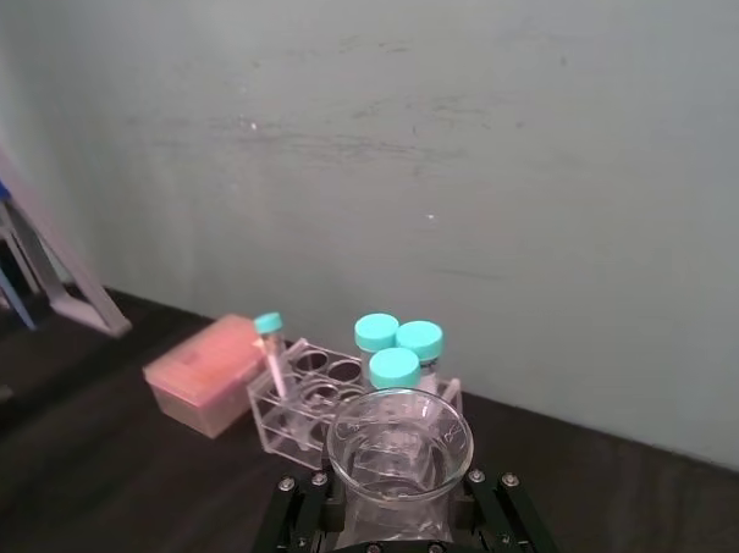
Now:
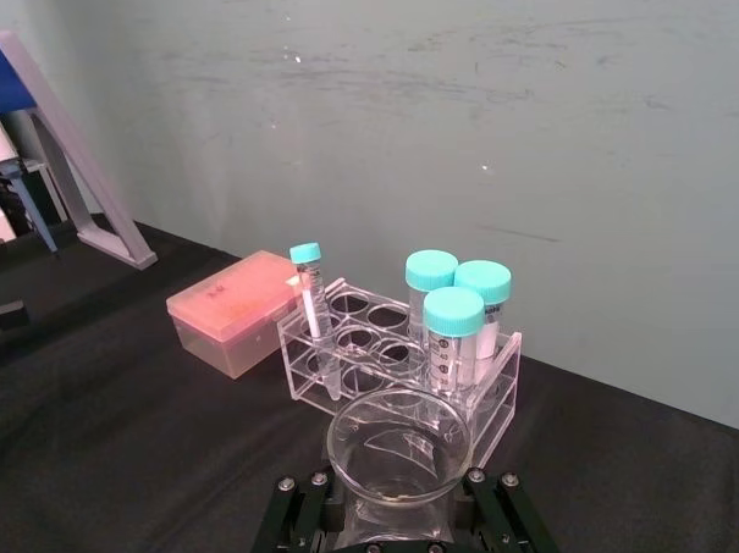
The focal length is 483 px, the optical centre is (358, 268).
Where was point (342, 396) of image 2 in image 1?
[310, 447]
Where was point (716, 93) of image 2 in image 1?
[616, 148]
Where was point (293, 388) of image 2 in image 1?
[266, 443]
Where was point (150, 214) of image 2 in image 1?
[120, 276]
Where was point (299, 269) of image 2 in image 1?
[263, 337]
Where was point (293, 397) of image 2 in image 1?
[267, 450]
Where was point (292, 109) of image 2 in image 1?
[251, 171]
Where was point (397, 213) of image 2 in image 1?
[357, 261]
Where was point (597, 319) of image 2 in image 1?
[546, 347]
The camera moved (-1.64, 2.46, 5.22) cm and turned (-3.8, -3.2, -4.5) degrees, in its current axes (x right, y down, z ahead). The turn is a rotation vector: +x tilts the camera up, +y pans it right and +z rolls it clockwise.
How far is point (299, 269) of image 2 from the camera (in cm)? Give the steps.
Same point in image 1: (263, 337)
Lens distortion: small
Corrected for the turn = (263, 337) rotated by (3.8, 3.2, 4.5) degrees = (287, 298)
Parallax in y = 298 - 269 = 29 px
Pixels from centre = 298 - 268 = 30 px
Depth = (focal length · move down - pixels from centre · move ahead) / parallax = (483 · 2.46 - 30 · 5.22) / 29 = (1188.18 - 156.6) / 29 = 1031.58 / 29 = 35.6 cm
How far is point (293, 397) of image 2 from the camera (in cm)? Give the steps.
Same point in image 1: (267, 450)
Lens distortion: small
Corrected for the turn = (267, 450) rotated by (3.8, 3.2, 4.5) degrees = (284, 406)
Parallax in x = 284 - 293 = -9 px, too small to triangulate
Depth by eye ≈ 38.8 cm
